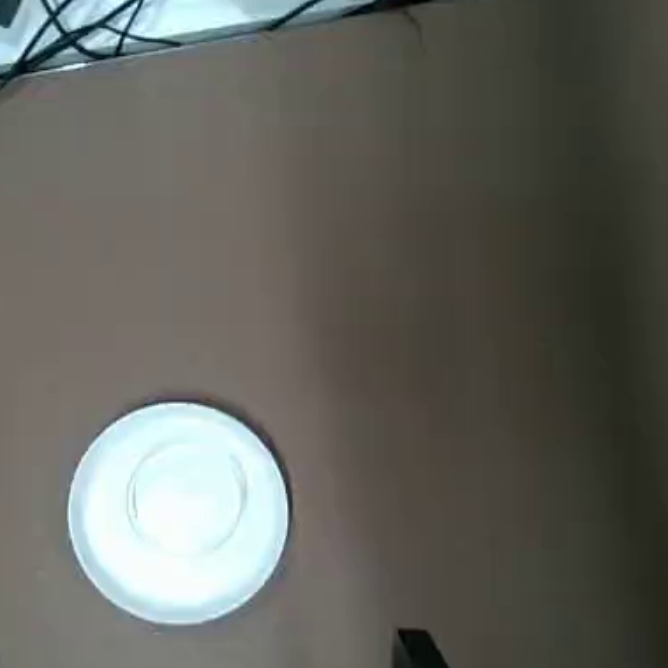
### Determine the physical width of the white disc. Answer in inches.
7.3 in

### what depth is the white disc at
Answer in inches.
23.1 in

